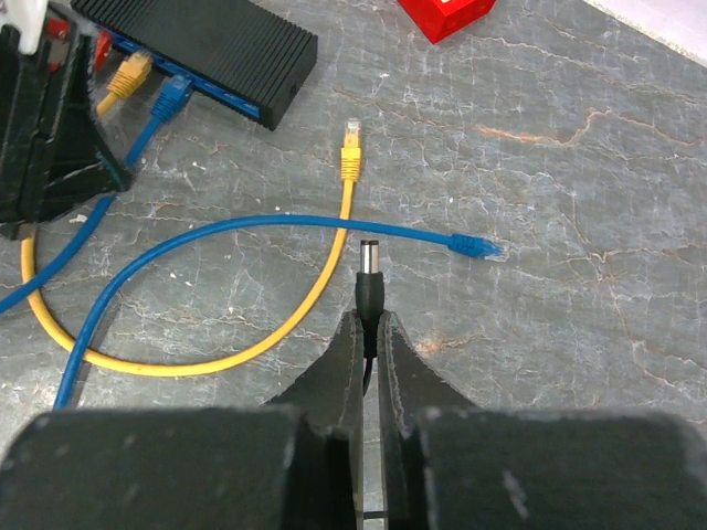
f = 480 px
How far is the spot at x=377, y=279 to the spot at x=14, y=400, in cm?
about 24.6 centimeters
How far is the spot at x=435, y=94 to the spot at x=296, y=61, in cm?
about 10.8 centimeters
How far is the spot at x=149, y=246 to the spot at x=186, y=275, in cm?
about 2.9 centimeters
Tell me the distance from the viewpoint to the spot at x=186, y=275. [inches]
about 11.8 inches
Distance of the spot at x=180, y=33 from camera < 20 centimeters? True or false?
false
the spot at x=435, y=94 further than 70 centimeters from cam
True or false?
false
